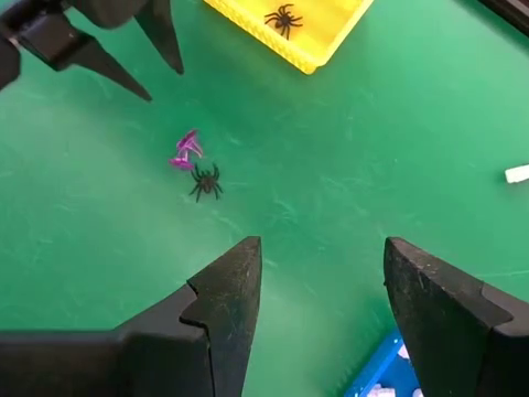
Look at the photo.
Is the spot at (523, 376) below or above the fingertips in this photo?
The spot at (523, 376) appears below the fingertips in the photo.

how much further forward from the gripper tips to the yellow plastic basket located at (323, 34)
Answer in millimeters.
Something like 251 millimeters.

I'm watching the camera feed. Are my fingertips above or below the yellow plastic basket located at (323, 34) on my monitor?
In the photo, the fingertips are below the yellow plastic basket located at (323, 34).

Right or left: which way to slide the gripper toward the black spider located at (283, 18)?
Left.

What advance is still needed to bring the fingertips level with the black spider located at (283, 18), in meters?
Approximately 0.257 meters.

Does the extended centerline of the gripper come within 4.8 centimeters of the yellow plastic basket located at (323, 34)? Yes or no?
no

